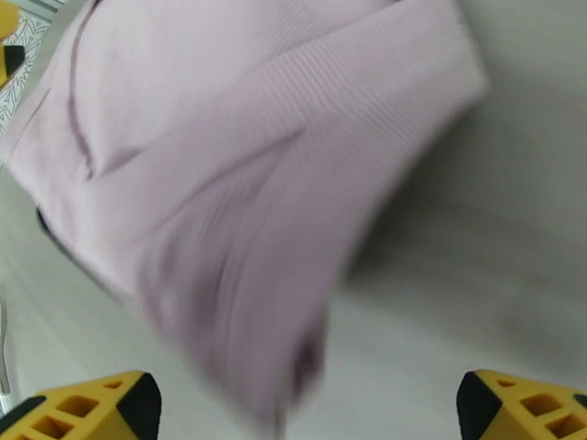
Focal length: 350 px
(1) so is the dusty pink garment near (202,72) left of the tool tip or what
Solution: yes
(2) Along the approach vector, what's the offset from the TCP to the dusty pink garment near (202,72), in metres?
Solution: approximately 0.081 m
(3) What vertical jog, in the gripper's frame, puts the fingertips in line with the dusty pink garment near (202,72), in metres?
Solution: up: 0.082 m
